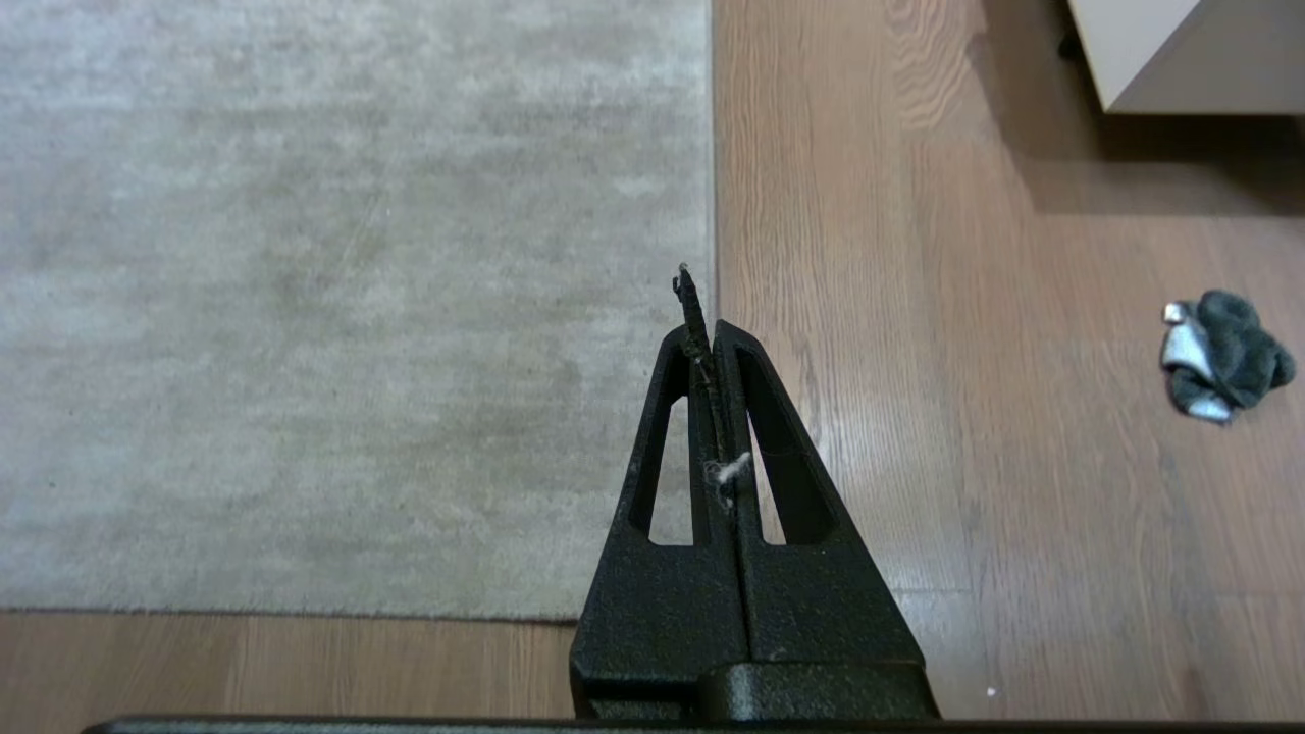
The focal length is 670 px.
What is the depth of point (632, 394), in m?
0.761
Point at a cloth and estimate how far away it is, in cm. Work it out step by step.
Position in the image: (1222, 355)
Edge pixels: (1179, 301), (1251, 408)
Apparent size = sqrt((1251 - 1179)**2 + (408 - 301)**2) = 129 px
Real size ~ 14.8 cm
Distance = focal length * real size / apparent size = 670 * 14.8 / 129 = 76.9 cm
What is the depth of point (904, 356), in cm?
79.2
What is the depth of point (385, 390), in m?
0.768
